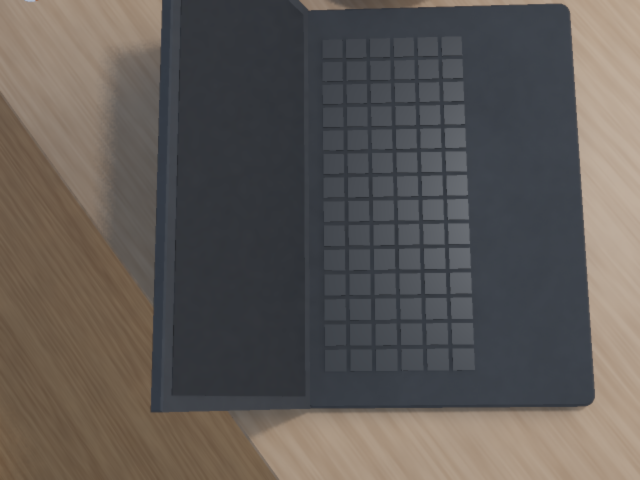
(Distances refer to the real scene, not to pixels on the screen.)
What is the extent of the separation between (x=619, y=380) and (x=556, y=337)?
5.8 cm

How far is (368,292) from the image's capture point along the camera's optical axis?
655mm

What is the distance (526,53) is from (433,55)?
73mm

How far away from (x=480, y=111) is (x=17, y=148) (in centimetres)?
115.2

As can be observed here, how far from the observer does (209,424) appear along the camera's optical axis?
1.49 m

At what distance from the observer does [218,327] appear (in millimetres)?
528

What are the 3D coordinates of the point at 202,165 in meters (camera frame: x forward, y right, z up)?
(0.527, -0.072, 0.045)

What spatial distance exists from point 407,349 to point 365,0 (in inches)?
11.34

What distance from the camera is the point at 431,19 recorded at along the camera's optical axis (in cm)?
69.4

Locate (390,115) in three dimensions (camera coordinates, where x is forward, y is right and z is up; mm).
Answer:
(680, 55, 98)

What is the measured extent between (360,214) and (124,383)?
0.96 metres

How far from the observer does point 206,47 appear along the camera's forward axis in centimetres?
54.3

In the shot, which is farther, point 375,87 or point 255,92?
point 375,87

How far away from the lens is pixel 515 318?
0.65 metres

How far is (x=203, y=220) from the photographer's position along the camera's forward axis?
52.2 cm

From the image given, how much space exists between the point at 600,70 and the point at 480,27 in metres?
0.10

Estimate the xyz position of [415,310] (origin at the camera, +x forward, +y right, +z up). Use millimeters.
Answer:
(651, 72, -53)

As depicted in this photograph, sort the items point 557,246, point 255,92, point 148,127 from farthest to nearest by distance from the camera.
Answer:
point 148,127 → point 557,246 → point 255,92

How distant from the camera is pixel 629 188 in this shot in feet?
2.21

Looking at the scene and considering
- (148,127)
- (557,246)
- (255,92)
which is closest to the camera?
(255,92)

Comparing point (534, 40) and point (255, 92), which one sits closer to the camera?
point (255, 92)

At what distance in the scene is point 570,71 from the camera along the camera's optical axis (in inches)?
26.80
